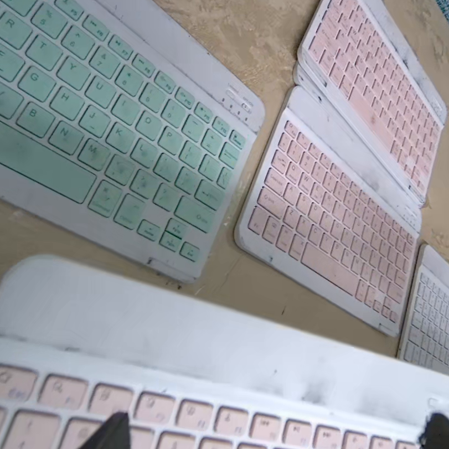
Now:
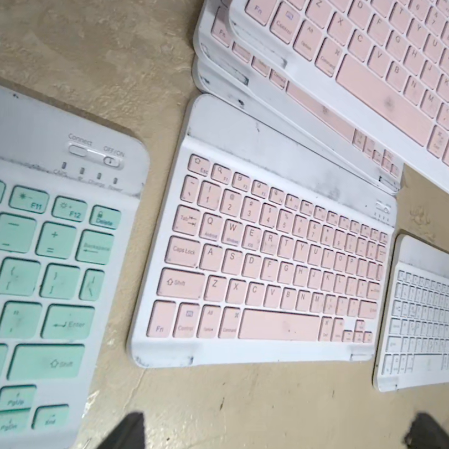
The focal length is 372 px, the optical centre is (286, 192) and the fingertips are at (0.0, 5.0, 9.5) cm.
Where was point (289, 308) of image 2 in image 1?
[336, 257]
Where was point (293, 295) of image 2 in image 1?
[340, 250]
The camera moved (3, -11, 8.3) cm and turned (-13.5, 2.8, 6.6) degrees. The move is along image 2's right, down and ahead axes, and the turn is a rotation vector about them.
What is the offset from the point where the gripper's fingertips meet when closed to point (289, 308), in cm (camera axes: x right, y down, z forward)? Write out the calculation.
Match in image 1: (336, 257)
Lens distortion: small
Corrected for the turn = (336, 257) rotated by (13.5, -2.8, -6.6) degrees = (319, 164)
Disparity in y = 164 − 308 = -144 px
Pixels from centre = 164 − 192 = -28 px
Depth = (focal length × move down − pixels from centre × move ahead) ÷ disparity = (372 × (-11) − (-28) × 8.3) ÷ (-144) = (-4092 − (-232.4)) ÷ (-144) = -3859.6 ÷ (-144) = 26.8 cm
Right of the camera ≈ 0.2 cm
Down from the camera ≈ 7.8 cm
From the fingertips = (right, down, depth) − fingertips = (0.2, 7.8, 26.8) − (0.0, 5.0, 9.5) = (0.2, 2.8, 17.3) cm
Is that point where the fingertips would close? no
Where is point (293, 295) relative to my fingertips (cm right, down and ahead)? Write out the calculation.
Match in image 1: (340, 250)
Lens distortion: small
Corrected for the turn = (340, 250) rotated by (13.5, -2.8, -6.6) degrees = (322, 156)
Disparity in y = 156 − 295 = -139 px
Pixels from centre = 156 − 192 = -36 px
Depth = (focal length × move down − pixels from centre × move ahead) ÷ disparity = (372 × (-11) − (-36) × 8.3) ÷ (-139) = (-4092 − (-298.8)) ÷ (-139) = -3793.2 ÷ (-139) = 27.3 cm
Right of the camera ≈ 0.5 cm
Down from the camera ≈ 7.1 cm
From the fingertips = (right, down, depth) − fingertips = (0.5, 7.1, 27.3) − (0.0, 5.0, 9.5) = (0.5, 2.1, 17.8) cm
Is that point where the fingertips would close? no
